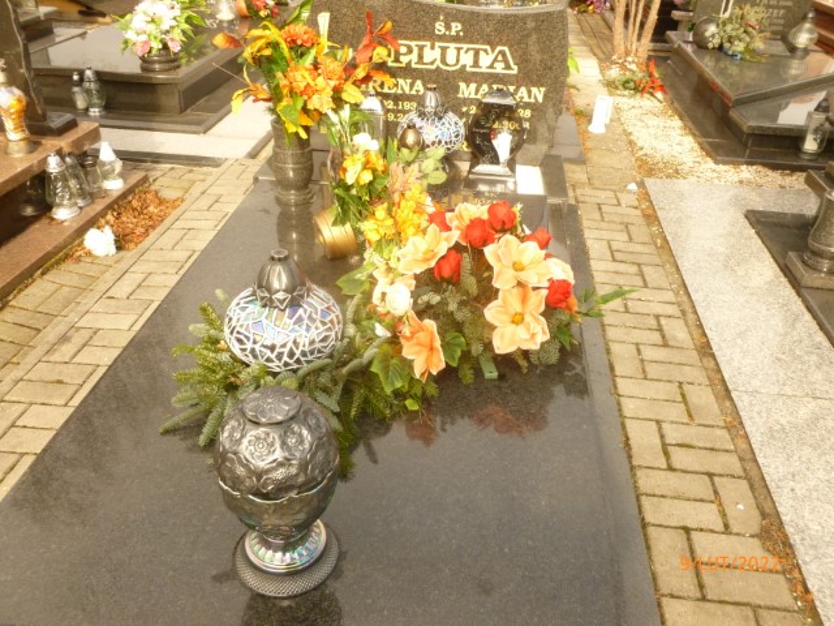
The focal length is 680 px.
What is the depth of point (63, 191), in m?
2.894
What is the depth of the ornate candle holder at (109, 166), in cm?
324.9
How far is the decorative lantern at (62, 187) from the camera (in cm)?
295.4
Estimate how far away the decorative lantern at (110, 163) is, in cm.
324.9
